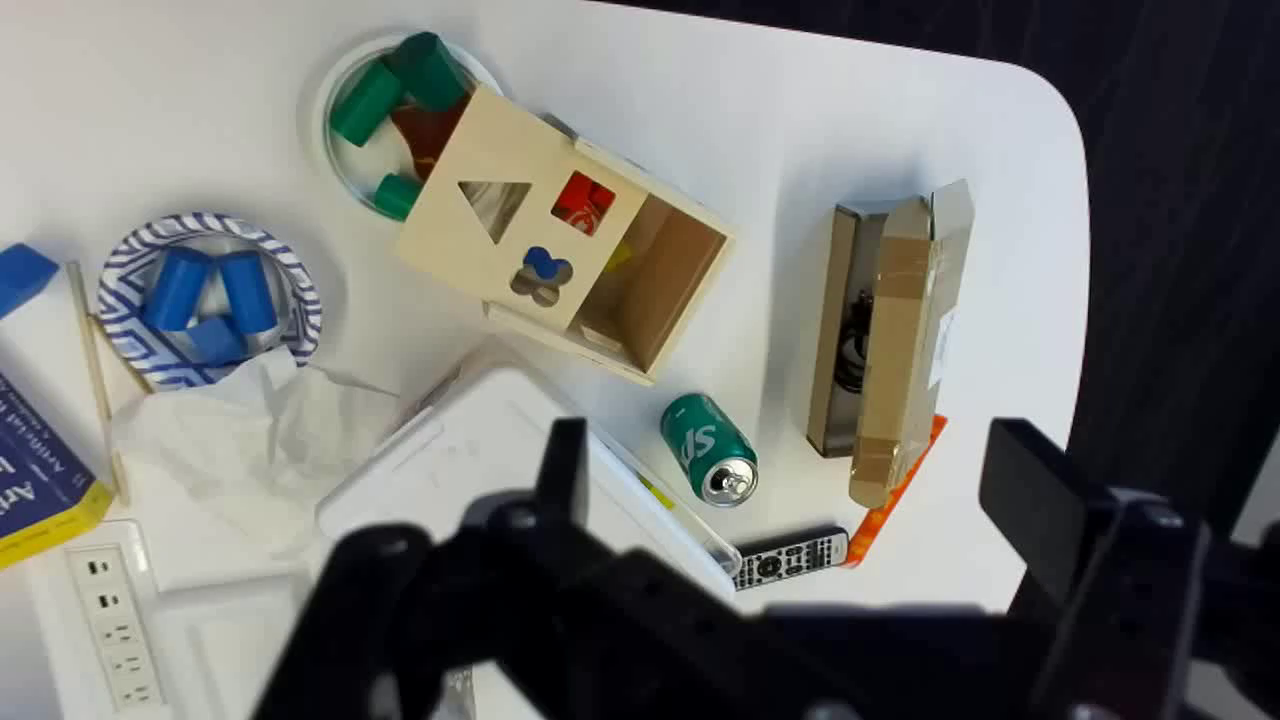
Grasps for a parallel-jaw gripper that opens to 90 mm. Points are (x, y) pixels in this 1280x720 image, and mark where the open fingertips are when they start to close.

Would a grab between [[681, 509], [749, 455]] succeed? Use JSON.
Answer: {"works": false, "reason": "blocked"}

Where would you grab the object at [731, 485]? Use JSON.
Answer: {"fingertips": [[678, 486], [754, 434]]}

